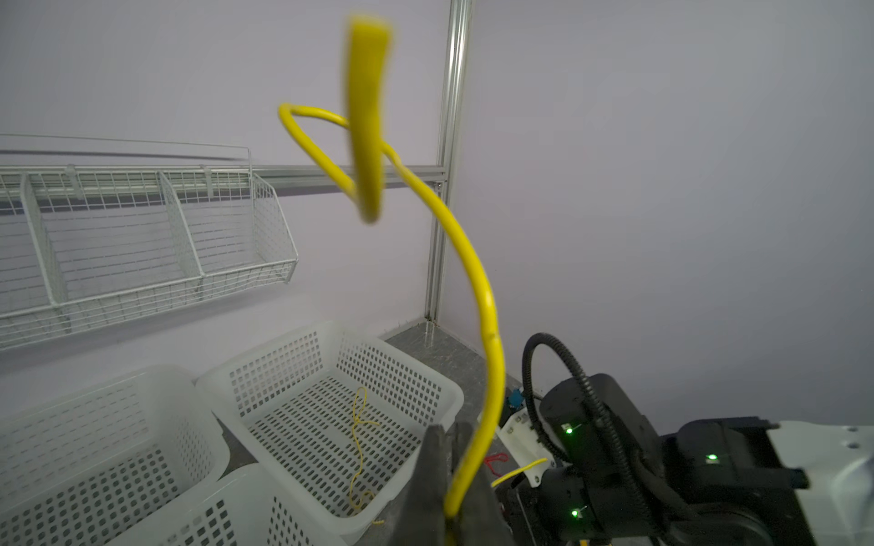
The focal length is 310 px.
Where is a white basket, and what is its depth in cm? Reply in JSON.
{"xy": [280, 395], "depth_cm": 57.0}
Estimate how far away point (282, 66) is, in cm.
47.6
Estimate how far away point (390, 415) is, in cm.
56.8
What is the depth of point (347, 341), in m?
0.63
